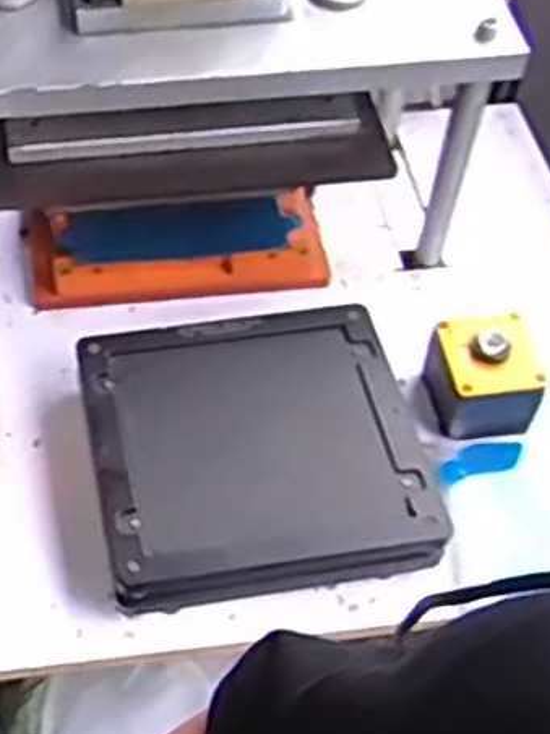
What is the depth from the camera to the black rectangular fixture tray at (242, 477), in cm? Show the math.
Edge pixels: (96, 487), (419, 436)
True size across the line of sight ≈ 25.0 cm
Size in the image = √((419 - 96)² + (487 - 436)²) = 327 px
Focal length ≈ 1140 px
Distance from the camera = focal length · true size / size in the image = 1140 · 25.0 / 327 = 87.2 cm
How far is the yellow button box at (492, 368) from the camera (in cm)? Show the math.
Edge pixels: (484, 318), (484, 438)
True size across the line of sight ≈ 9.7 cm
Size in the image = 438 - 318 = 120 px
Distance from the camera = focal length · true size / size in the image = 1140 · 9.7 / 120 = 92.2 cm
